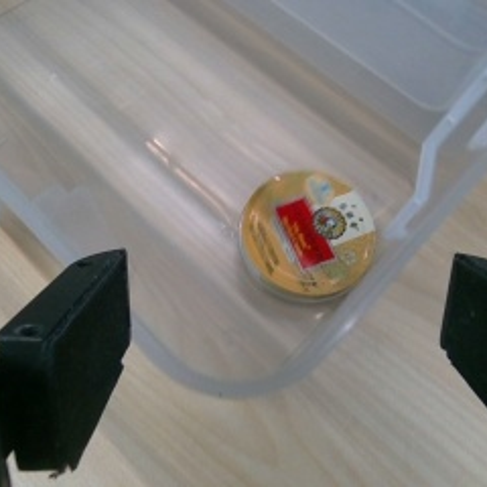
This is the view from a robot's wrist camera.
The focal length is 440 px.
Question: Width across the round gold tin, please. [inches] Leave out the unit.
Answer: 2.7

